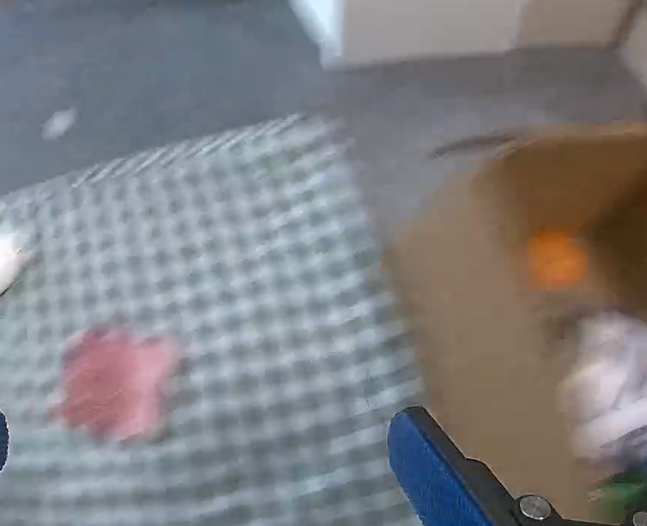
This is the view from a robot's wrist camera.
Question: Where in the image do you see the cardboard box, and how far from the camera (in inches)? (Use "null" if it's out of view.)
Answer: (456, 289), 10.1 inches

